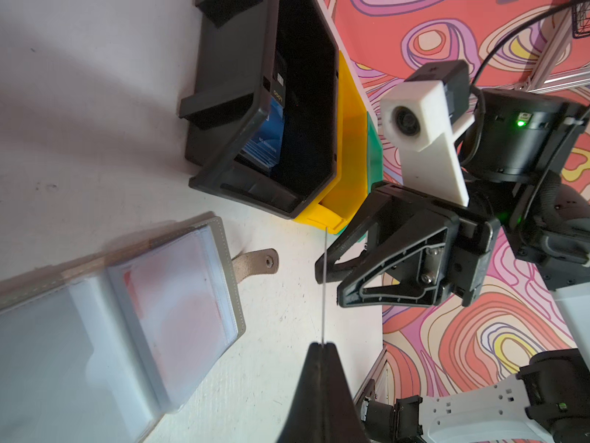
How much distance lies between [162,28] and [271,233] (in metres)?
0.184

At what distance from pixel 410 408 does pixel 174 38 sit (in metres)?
0.590

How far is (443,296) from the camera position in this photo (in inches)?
6.61

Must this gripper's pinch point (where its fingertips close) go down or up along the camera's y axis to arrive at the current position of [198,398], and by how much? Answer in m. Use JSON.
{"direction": "down", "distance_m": 0.077}

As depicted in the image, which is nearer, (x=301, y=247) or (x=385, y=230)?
(x=385, y=230)

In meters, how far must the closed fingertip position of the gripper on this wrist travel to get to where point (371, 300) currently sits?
0.079

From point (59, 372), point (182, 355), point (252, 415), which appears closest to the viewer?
point (59, 372)

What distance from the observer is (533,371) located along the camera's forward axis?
11.93 inches

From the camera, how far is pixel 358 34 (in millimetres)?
555

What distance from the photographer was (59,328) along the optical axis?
13.2cm

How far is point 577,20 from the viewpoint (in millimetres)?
411

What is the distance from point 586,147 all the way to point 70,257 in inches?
40.39

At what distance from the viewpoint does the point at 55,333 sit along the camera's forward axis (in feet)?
0.430

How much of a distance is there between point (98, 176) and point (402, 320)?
0.840m

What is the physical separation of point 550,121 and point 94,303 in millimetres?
315

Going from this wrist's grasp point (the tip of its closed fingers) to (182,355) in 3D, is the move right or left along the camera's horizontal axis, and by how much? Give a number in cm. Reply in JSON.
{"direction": "left", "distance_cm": 8.3}

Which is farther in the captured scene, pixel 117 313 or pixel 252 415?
pixel 252 415

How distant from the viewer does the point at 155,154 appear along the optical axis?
174 mm

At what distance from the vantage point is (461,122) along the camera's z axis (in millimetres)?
141

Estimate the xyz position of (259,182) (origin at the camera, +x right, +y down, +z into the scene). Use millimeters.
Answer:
(-27, -29, 202)

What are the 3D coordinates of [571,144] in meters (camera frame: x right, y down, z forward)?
(0.212, -0.055, 0.167)

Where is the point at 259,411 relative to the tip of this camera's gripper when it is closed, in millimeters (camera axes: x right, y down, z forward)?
(-43, 129, 162)

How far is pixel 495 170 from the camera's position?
185mm

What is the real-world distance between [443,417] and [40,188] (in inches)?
21.31

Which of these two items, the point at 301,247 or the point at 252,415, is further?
the point at 301,247

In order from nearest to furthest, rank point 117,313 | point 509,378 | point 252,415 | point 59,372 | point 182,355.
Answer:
point 59,372
point 117,313
point 182,355
point 252,415
point 509,378

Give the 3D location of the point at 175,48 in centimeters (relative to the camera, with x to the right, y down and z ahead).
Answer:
(-8.6, -11.8, 18.8)
